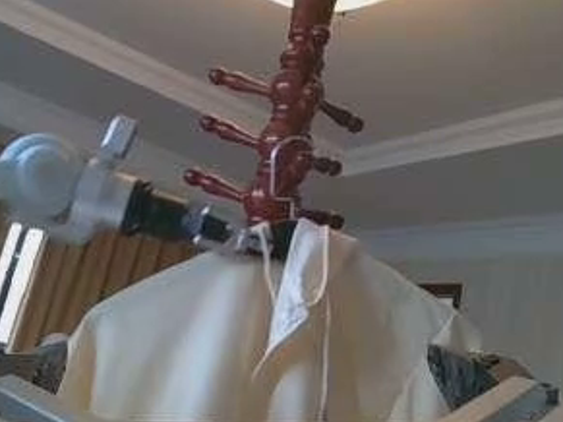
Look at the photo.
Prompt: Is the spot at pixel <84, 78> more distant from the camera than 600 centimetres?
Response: no

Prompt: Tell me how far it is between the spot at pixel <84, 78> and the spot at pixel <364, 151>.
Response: The estimated distance from the spot at pixel <364, 151> to the spot at pixel <84, 78> is 166 centimetres.

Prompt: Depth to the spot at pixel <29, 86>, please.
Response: From the viewpoint of this photo, the spot at pixel <29, 86> is 429 centimetres away.

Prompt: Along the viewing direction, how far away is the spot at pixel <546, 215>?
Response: As far as I can tell, the spot at pixel <546, 215> is 453 centimetres from the camera.

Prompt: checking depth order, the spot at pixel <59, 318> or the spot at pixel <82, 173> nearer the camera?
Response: Of the two, the spot at pixel <59, 318> and the spot at pixel <82, 173>, the one nearest the camera is the spot at pixel <82, 173>.

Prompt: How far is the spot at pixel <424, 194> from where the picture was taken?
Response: The scene depth at the spot at pixel <424, 194> is 461 centimetres.

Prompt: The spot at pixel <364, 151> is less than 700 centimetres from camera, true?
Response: yes

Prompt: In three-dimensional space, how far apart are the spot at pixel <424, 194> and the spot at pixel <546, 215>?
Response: Measured in 3D, the distance from the spot at pixel <424, 194> to the spot at pixel <546, 215> is 70 centimetres.

